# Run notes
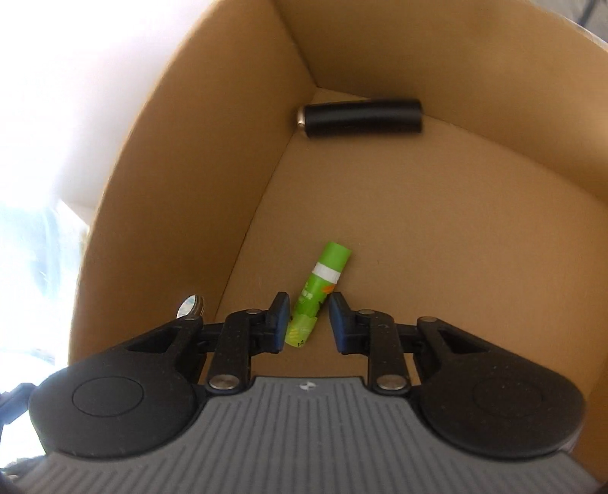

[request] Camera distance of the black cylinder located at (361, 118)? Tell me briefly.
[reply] Depth: 14.9 cm.
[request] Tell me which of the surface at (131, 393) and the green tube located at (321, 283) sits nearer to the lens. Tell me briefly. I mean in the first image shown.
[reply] That would be the surface at (131, 393).
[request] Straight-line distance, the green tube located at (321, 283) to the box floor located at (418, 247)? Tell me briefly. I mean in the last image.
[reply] roughly 5.6 cm
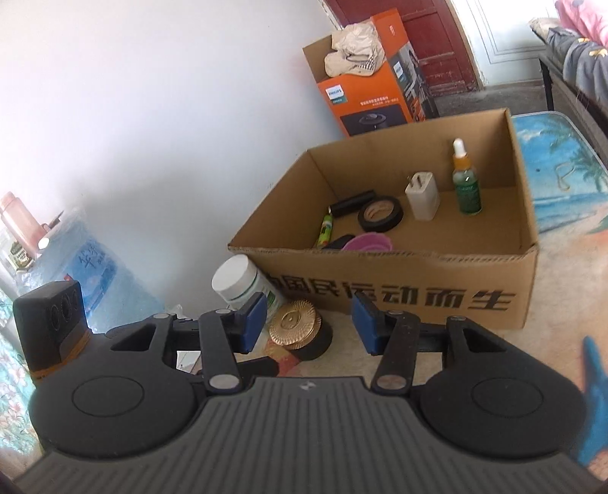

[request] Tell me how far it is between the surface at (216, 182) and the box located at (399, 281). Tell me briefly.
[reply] That's roughly 92.8 cm.
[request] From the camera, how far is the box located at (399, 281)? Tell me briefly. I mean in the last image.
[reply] It's about 21.2 cm away.
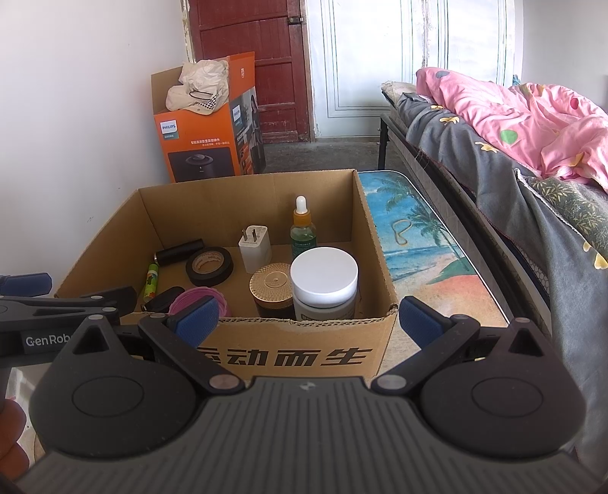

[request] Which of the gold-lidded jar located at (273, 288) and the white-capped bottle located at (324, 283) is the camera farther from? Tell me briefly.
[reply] the gold-lidded jar
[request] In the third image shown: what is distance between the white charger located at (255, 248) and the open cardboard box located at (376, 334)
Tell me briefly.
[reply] Close to 19.5 cm.
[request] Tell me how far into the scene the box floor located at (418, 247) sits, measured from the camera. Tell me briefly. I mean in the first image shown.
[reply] 14.6 cm.
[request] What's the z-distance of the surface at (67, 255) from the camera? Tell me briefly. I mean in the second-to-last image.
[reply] 43.0 cm.
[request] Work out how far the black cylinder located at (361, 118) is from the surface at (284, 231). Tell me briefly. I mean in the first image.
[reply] roughly 8.0 cm
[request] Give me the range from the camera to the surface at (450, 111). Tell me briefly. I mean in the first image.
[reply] Around 13.3 cm.
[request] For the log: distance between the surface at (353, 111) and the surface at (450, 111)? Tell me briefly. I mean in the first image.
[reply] Best guess: 5.6 cm.
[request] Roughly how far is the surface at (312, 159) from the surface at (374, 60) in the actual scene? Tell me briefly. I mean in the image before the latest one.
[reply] About 92.2 cm apart.
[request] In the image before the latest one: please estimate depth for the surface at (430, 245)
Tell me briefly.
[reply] 31.9 cm or so.
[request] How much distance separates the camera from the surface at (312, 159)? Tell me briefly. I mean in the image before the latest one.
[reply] I'd estimate 44.3 cm.
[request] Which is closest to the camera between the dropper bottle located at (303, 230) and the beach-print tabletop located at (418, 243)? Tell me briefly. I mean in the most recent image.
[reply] Closer: the dropper bottle
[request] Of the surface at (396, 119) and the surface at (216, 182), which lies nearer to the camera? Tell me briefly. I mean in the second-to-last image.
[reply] The surface at (216, 182) is nearer the lens.
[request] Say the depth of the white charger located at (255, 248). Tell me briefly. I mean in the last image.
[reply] It's about 33.5 cm away.
